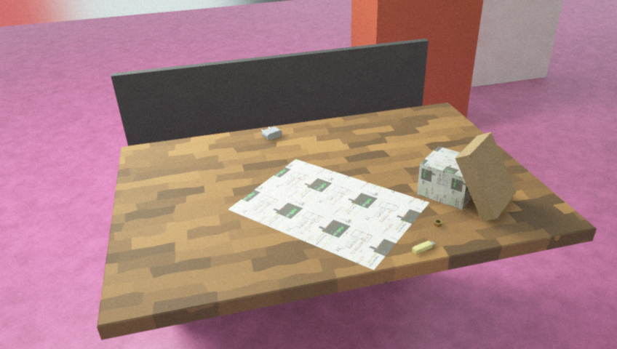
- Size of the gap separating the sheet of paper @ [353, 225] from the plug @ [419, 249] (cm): 3.0 centimetres
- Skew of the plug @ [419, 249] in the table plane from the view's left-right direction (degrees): 28 deg
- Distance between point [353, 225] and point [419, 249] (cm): 12.3 centimetres
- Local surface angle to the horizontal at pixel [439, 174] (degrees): 90 deg
